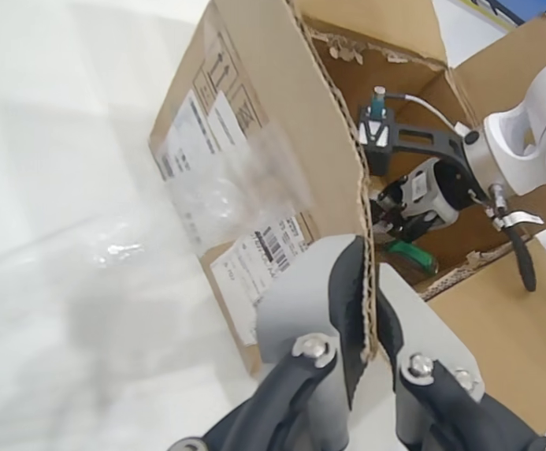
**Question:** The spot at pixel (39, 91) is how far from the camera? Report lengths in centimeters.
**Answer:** 36.6 centimeters.

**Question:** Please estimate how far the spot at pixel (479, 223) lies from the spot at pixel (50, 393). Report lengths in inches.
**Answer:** 16.4 inches.

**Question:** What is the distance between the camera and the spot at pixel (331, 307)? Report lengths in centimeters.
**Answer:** 9.7 centimeters.

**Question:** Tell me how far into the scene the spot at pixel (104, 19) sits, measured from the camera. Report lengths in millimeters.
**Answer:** 428 millimeters.

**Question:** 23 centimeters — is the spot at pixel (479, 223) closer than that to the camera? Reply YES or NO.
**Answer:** NO.

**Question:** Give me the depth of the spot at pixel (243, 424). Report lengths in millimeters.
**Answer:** 73 millimeters.

